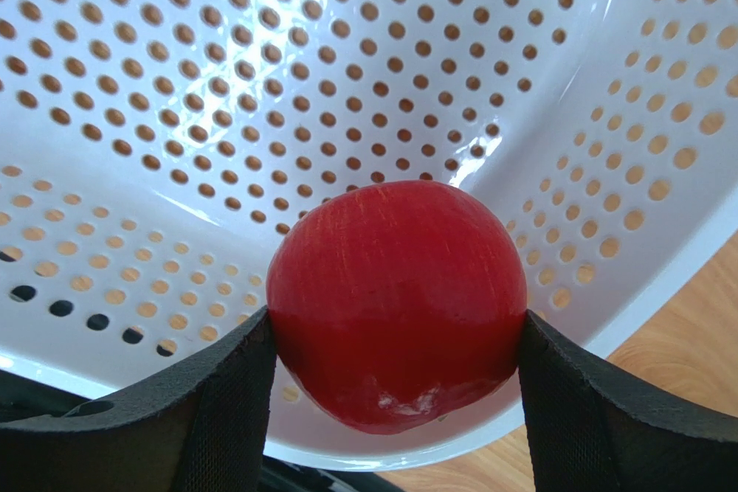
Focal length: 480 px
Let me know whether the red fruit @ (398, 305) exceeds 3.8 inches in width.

no

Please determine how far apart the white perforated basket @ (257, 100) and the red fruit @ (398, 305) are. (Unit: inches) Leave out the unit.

4.6

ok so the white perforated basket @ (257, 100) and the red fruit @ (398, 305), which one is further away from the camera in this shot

white perforated basket

